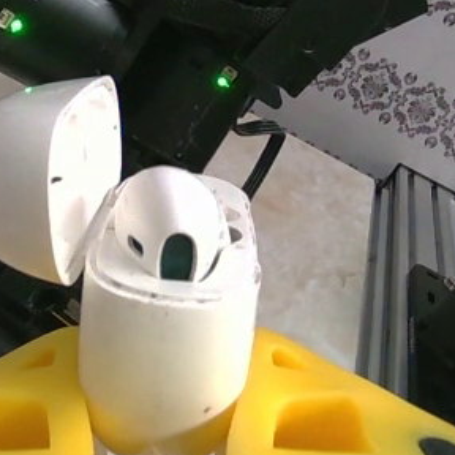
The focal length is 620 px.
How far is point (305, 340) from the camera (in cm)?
43.4
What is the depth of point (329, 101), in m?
0.754
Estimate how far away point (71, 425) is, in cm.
6.4
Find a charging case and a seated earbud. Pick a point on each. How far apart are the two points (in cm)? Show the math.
Charging case: at (166, 346), depth ~ 6.4 cm
Seated earbud: at (169, 225), depth ~ 6.7 cm
Offset across the image ~ 1.2 cm
Depth offset = 6.7 - 6.4 = 0.3 cm
Distance = sqrt(offset across the image**2 + depth offset**2) = sqrt(1.2**2 + 0.3**2) = 1.2 cm
